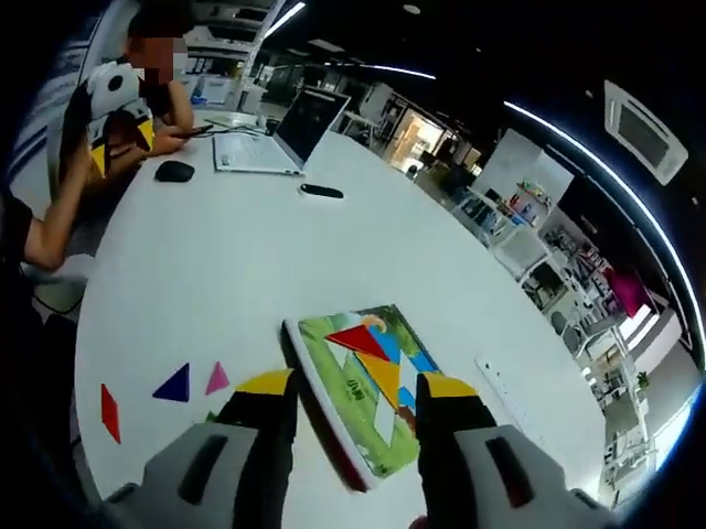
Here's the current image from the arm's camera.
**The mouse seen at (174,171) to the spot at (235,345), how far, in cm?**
about 41.7 cm

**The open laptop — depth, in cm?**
about 73.2 cm

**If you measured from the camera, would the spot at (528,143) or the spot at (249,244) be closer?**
the spot at (249,244)

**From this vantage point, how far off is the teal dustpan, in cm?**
not in view

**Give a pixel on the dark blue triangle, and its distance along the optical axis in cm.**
(173,384), 15.3 cm

